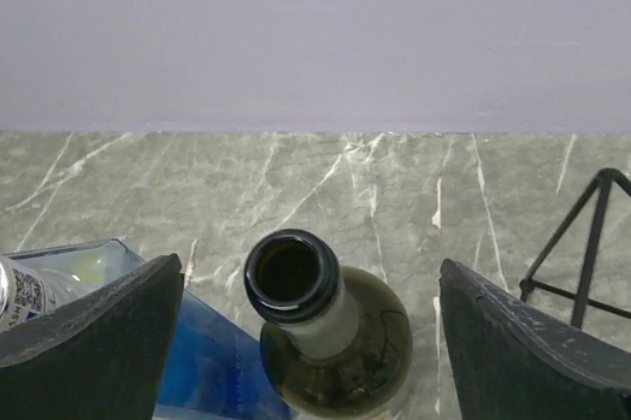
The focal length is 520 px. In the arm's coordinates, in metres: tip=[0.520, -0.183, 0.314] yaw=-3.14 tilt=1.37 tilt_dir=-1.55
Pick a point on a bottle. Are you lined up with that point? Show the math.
Bottle: pixel (337, 344)
Where the gripper would land if lowered vertically: (311, 273)
Gap right in the picture ≈ 0.004 m
Gap up in the picture ≈ -0.009 m
Picture right, in the arm's axes = (cos(yaw), sin(yaw)) = (cos(-3.14), sin(-3.14)) = (-1.000, -0.002)
Picture up, in the arm's axes = (-sin(yaw), cos(yaw)) = (0.002, -1.000)
Move = gap right × picture right + gap up × picture up = 0.004 × (-1.000, -0.002) + (-0.009) × (0.002, -1.000) = (-0.004, 0.009) m
Target = tip + move = (0.520, -0.183) + (-0.004, 0.009) = (0.516, -0.174) m
Distance to move = √((-0.004)² + 0.009²) = 0.010 m
Lined up (within 0.02 m)? 0.010 < 0.02, so yes
